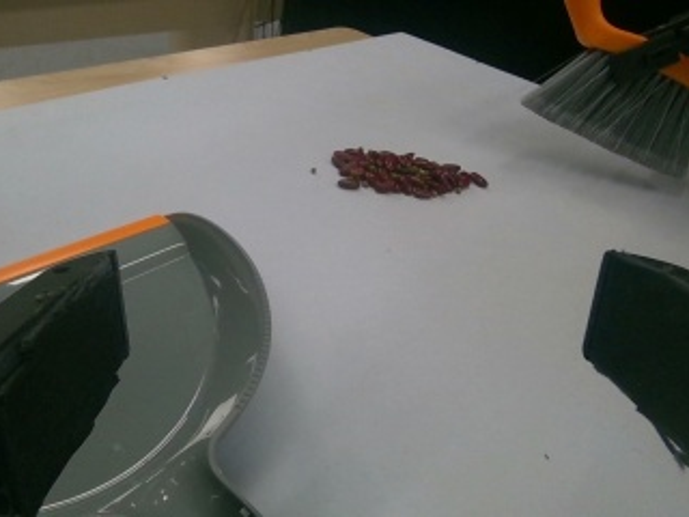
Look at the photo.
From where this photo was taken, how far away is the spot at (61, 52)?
The camera is 1324 mm from the spot at (61, 52).

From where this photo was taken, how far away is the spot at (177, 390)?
The camera is 186 mm from the spot at (177, 390).

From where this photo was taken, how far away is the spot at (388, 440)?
The camera is 191 mm from the spot at (388, 440).

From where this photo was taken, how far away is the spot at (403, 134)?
The camera is 415 mm from the spot at (403, 134).

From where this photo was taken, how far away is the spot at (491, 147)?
The camera is 425 mm from the spot at (491, 147).

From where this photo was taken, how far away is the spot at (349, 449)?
The camera is 185 mm from the spot at (349, 449).

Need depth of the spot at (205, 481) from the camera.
I'd say 135 mm.

